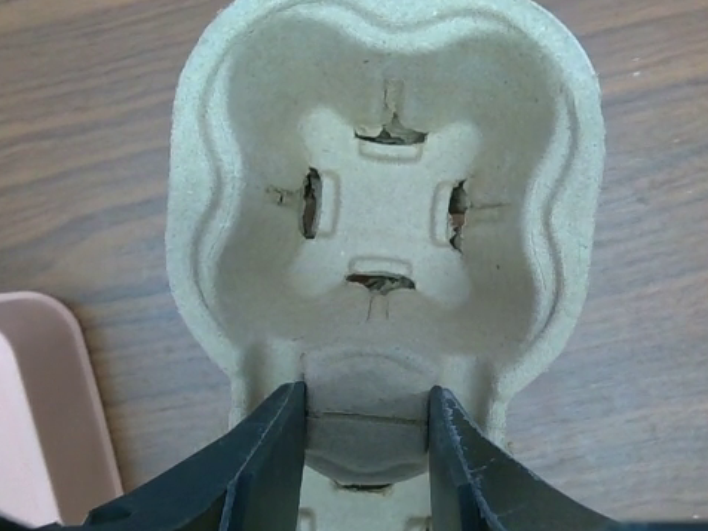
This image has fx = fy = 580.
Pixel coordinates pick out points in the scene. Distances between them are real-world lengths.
The distance from the point at x=684, y=137 to the point at x=161, y=451 is 25 cm.
Seen from the camera, the tan cup carrier @ x=389, y=192 lies at a depth of 18 cm.
From where the picture was taken, the point at x=25, y=3 is about 24 cm away.
Comparing the point at x=224, y=332 and the point at x=161, y=451, the more distant object is the point at x=161, y=451.
The camera sees the point at x=76, y=408 at a depth of 23 cm.
From where the picture was taken, the point at x=386, y=445 is about 14 cm away.
